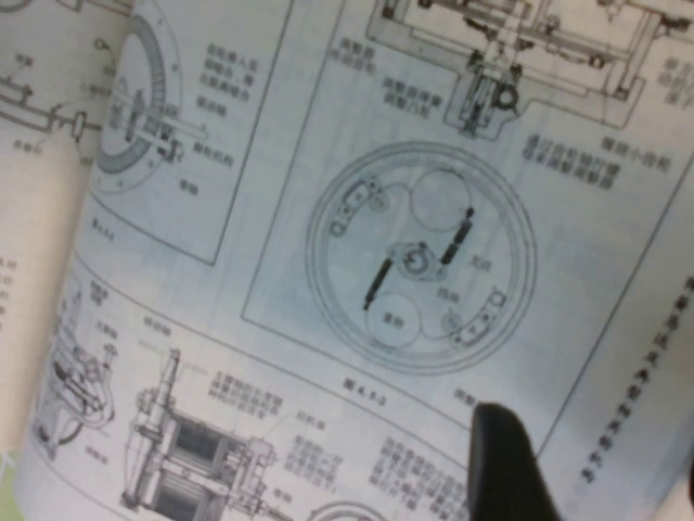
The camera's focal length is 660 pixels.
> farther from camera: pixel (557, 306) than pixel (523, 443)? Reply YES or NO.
YES
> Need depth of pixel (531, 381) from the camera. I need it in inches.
about 5.4 inches
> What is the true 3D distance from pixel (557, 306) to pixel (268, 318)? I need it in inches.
about 2.5 inches
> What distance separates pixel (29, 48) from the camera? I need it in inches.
about 6.9 inches
